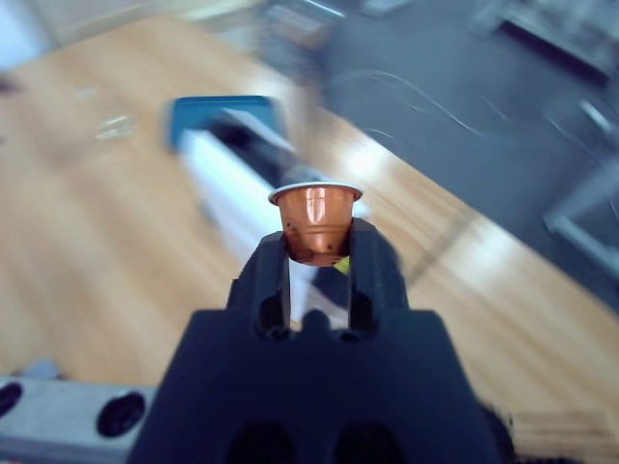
So is the point at (8, 371) further from the camera than 70 centimeters, would you say?
no
Range to the point at (458, 113)? (in cm)
approx. 199.7 centimeters
camera to the point at (22, 200) distance pls
(in cm)
approx. 48.2 centimeters
Can you tell me which is farther away, the point at (1, 194) or the point at (142, 378)?
the point at (1, 194)
Tell me if the point at (464, 194) is farther away than the point at (335, 142).
yes
How far are the point at (464, 194) and the point at (458, 113) from each other? (in cm)
approx. 74.4 centimeters
